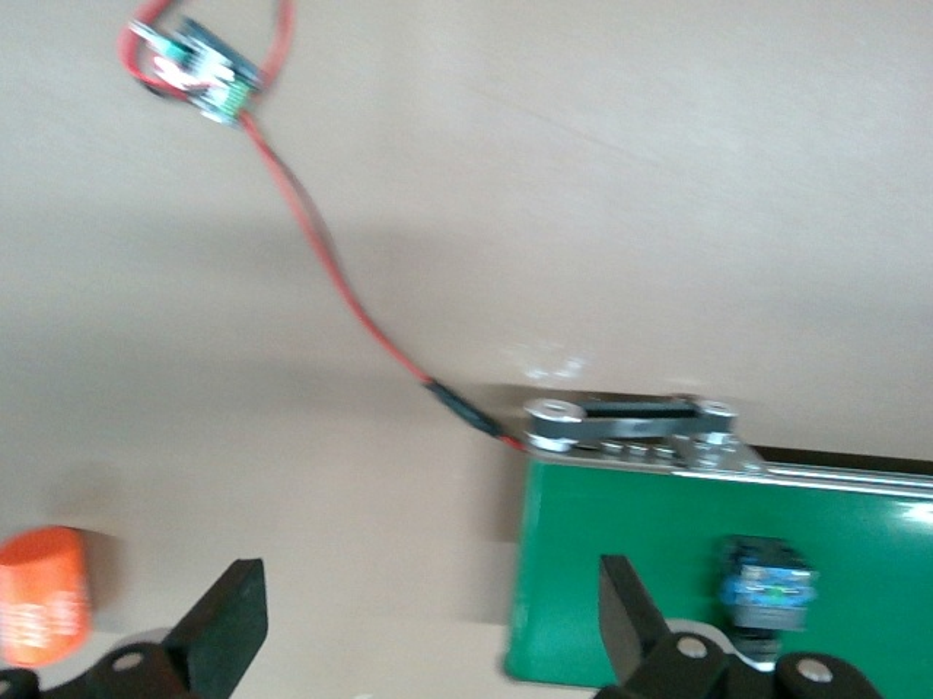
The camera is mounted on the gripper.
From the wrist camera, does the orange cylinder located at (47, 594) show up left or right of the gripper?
left

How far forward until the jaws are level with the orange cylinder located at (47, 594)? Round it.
8in

